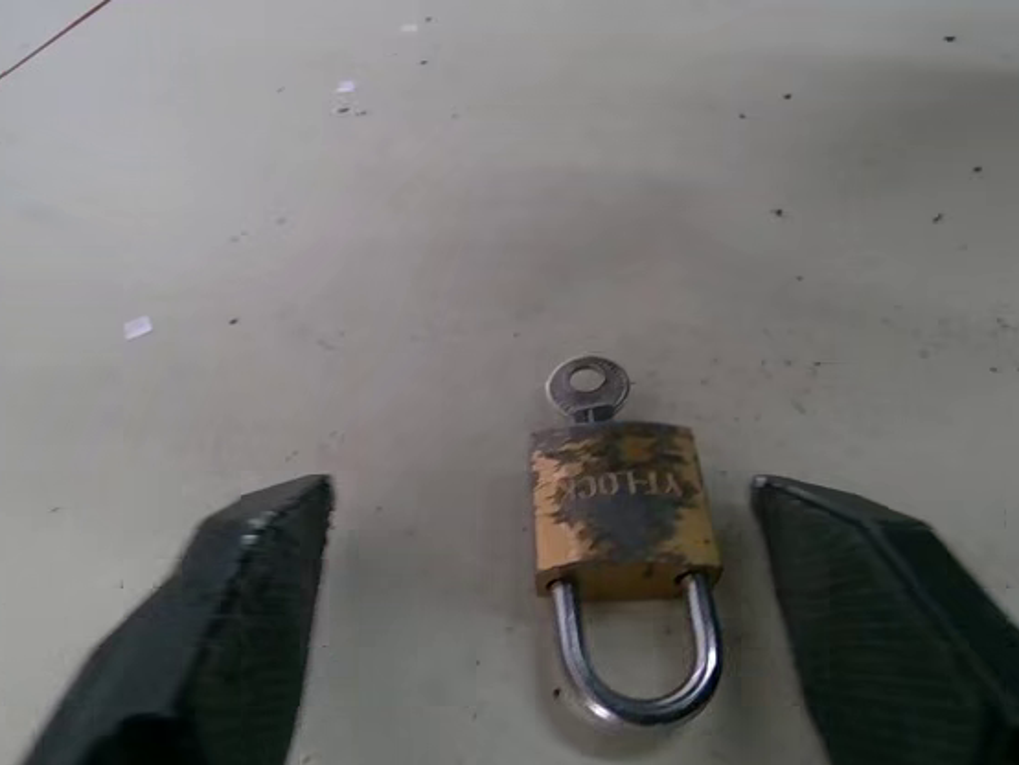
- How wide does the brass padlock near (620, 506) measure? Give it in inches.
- About 0.9 inches across.
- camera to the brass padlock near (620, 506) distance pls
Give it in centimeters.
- Roughly 9.4 centimeters from the viewpoint.
